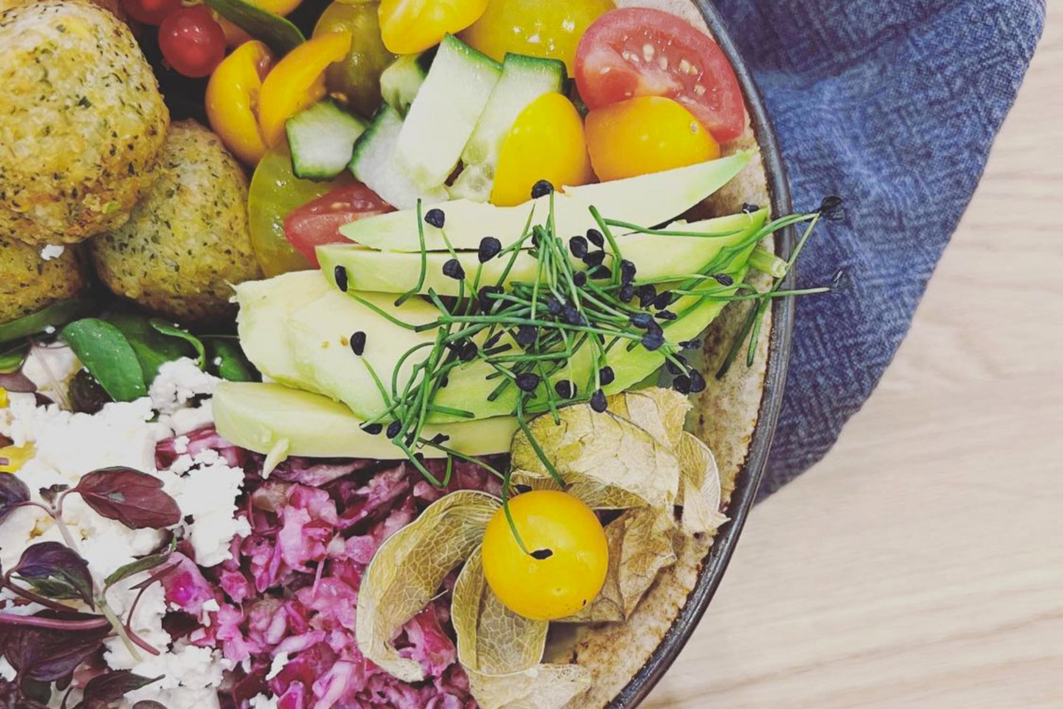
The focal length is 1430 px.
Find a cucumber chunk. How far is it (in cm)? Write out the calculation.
Position in the image: (446, 113)
Edge pixels: (414, 183), (472, 49)
Span in the image = sqrt((472 - 414)**2 + (183 - 49)**2) = 146 px
Actual span ~ 2.6 cm
Distance from the camera = focal length * actual span / span in the image = 1430 * 2.6 / 146 = 25.5 cm
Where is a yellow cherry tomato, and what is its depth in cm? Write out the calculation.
Position in the image: (645, 138)
Edge pixels: (587, 139), (711, 136)
Span in the image = sqrt((711 - 587)**2 + (139 - 136)**2) = 124 px
Actual span ~ 2.2 cm
Distance from the camera = focal length * actual span / span in the image = 1430 * 2.2 / 124 = 25.4 cm
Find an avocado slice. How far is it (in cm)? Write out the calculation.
Position in the image: (466, 380)
Edge pixels: (253, 359), (725, 304)
Span in the image = sqrt((725 - 253)**2 + (359 - 304)**2) = 475 px
Actual span ~ 8.3 cm
Distance from the camera = focal length * actual span / span in the image = 1430 * 8.3 / 475 = 25.0 cm
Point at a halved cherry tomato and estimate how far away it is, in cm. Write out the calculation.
Position in the image: (659, 67)
Edge pixels: (580, 39), (744, 106)
Span in the image = sqrt((744 - 580)**2 + (106 - 39)**2) = 177 px
Actual span ~ 3.1 cm
Distance from the camera = focal length * actual span / span in the image = 1430 * 3.1 / 177 = 25.0 cm
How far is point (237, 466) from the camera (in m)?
0.258
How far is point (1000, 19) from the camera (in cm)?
29.4
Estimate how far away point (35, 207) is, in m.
0.241
